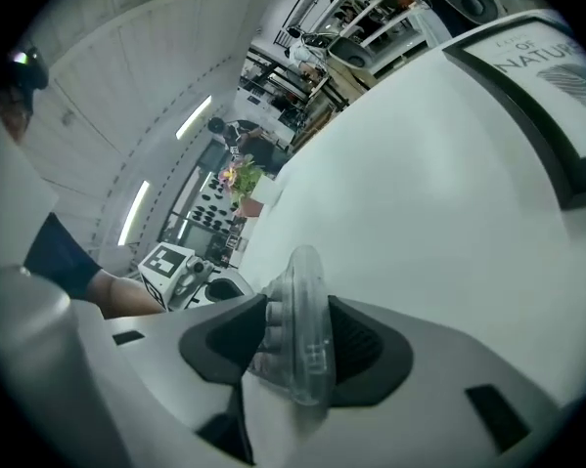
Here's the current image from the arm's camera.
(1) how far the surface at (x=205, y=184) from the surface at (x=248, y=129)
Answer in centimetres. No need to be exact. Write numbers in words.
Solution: Three hundred thirty-one centimetres
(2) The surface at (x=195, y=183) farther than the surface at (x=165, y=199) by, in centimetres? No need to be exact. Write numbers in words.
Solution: Fifty-two centimetres
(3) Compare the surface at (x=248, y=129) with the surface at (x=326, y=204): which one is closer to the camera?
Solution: The surface at (x=326, y=204)
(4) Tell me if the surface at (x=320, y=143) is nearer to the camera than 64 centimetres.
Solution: Yes
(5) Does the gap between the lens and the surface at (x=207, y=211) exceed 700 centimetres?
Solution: No
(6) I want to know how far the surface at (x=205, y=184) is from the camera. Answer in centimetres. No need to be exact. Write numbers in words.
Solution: Three hundred ninety-seven centimetres
